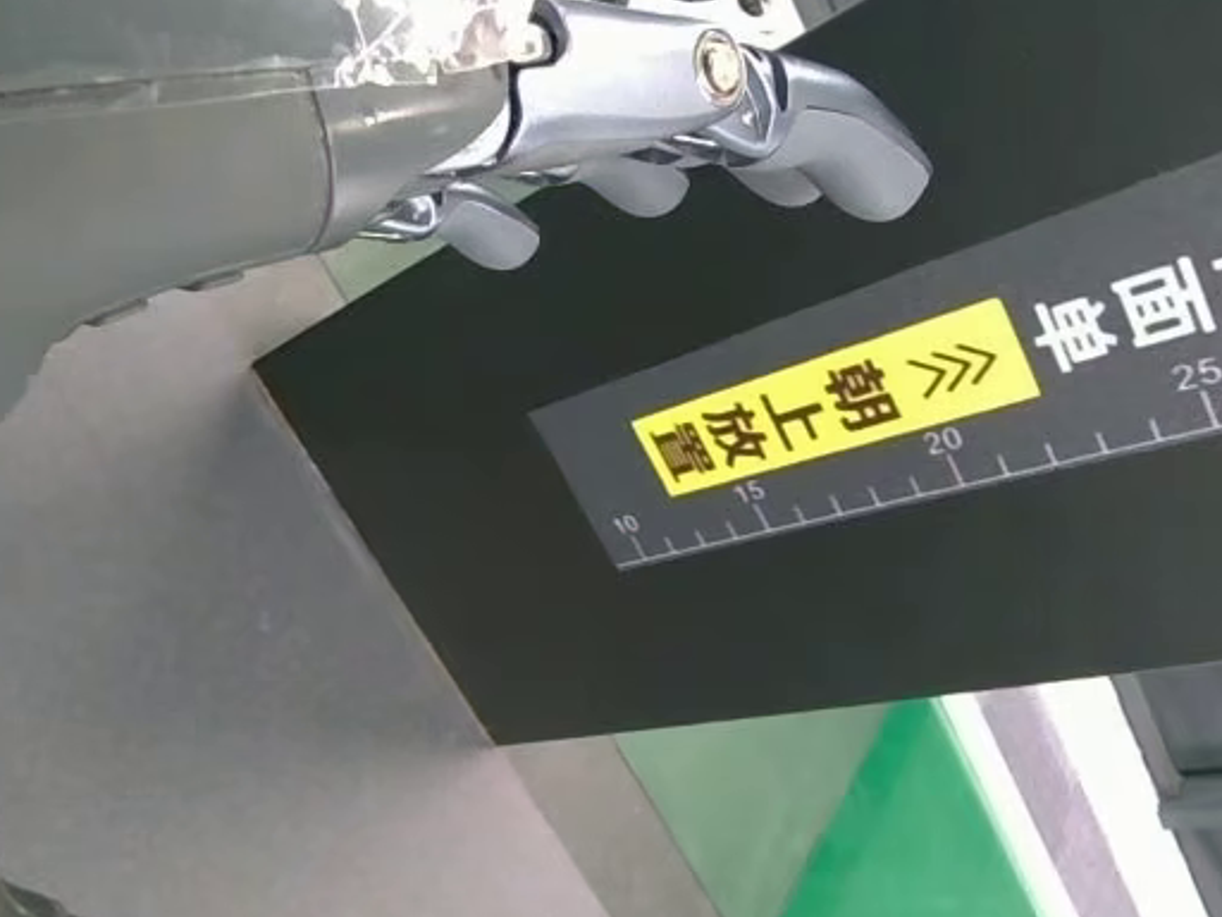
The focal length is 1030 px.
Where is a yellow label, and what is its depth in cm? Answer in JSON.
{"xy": [934, 373], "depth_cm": 18.1}
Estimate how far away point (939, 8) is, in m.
0.15
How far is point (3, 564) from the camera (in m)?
0.22
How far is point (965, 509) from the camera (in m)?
0.19
